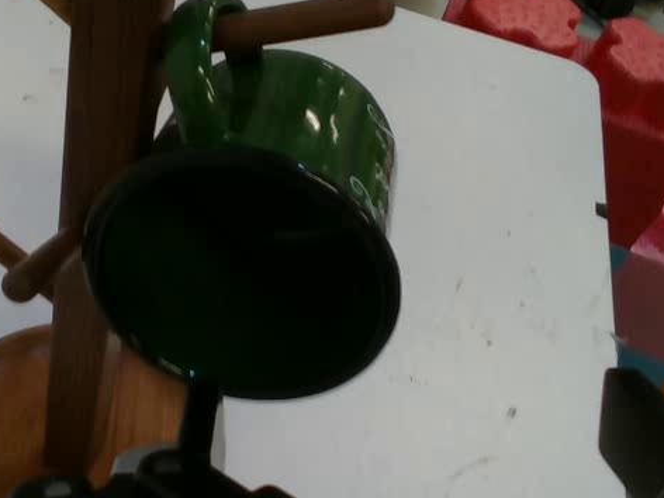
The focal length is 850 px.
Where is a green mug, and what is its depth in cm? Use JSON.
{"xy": [241, 263], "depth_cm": 27.8}
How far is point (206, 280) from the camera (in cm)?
27.5
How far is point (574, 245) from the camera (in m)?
0.619
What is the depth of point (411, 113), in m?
0.685
